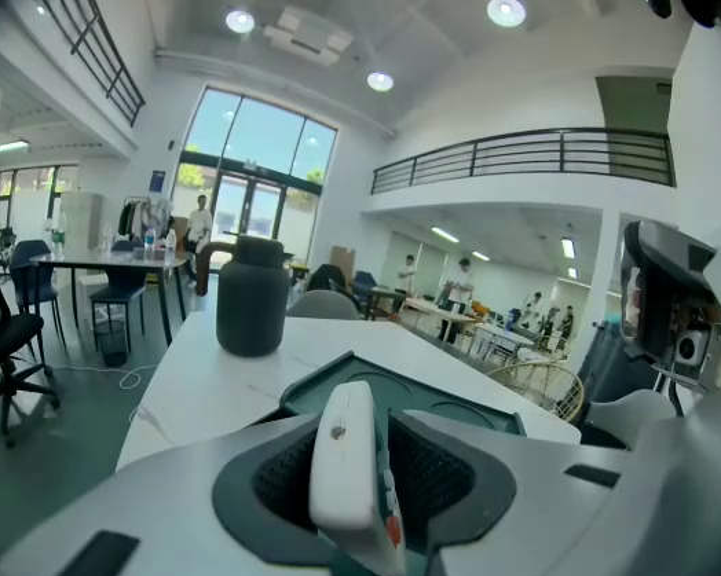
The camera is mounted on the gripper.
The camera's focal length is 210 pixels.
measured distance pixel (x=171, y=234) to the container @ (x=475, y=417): 1.70 m
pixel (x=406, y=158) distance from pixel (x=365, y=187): 1.23 m
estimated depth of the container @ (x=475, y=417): 0.20 m
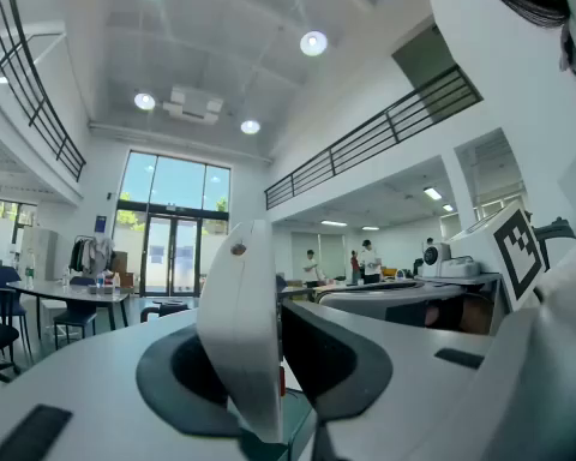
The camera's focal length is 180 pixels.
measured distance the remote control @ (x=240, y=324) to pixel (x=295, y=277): 5.74 m
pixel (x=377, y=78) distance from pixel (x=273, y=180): 3.85 m
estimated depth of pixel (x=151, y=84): 2.90 m
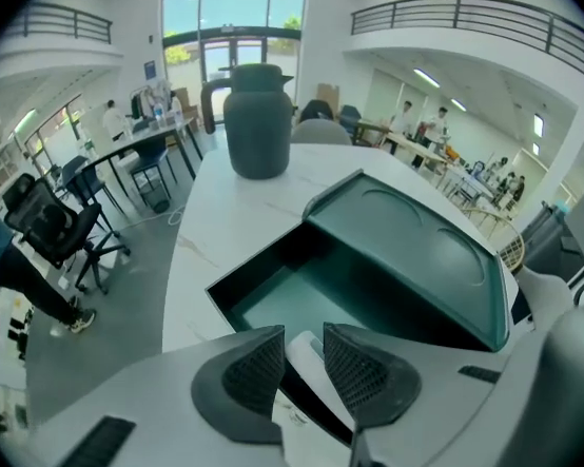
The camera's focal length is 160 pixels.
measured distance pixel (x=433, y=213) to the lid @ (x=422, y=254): 0.09 m
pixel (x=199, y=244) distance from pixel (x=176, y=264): 0.04 m
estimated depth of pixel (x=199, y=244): 0.21 m
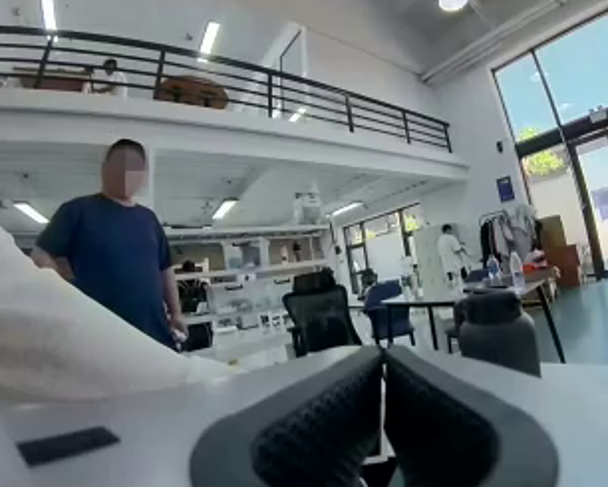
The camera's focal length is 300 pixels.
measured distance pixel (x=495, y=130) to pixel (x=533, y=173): 1.02 m
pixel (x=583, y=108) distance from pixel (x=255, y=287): 5.17 m
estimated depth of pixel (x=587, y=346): 1.66 m
